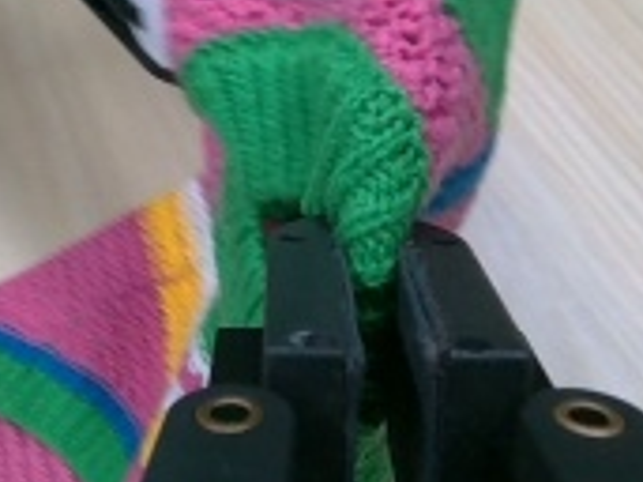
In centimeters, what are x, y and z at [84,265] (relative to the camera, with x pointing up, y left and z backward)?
(-0.8, 7.6, -25.9)

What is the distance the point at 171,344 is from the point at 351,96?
0.494 ft

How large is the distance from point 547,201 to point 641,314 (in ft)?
0.149

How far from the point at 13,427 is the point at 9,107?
0.130 m

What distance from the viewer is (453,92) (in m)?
0.116

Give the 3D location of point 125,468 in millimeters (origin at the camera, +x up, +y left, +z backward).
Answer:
(-62, 54, -223)

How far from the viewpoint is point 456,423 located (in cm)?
7.6

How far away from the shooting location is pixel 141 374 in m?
0.239

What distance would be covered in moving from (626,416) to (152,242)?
20.6cm

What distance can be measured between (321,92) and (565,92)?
0.190 m

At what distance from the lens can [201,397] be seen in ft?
0.236

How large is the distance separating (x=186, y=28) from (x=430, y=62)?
0.048m

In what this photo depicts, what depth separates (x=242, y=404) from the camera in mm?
71

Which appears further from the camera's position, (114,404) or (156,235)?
(156,235)

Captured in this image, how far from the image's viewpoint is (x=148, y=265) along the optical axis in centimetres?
25.6

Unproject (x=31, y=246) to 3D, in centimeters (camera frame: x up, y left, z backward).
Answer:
(-0.2, 9.8, -27.0)

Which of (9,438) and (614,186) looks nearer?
(9,438)

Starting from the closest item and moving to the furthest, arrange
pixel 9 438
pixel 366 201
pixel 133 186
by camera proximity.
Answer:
pixel 366 201 < pixel 9 438 < pixel 133 186

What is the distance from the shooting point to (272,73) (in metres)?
0.128

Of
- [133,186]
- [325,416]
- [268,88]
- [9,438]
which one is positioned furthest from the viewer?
[133,186]

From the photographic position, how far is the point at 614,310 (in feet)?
0.800

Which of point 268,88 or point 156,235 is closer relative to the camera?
point 268,88

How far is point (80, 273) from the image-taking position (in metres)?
0.258
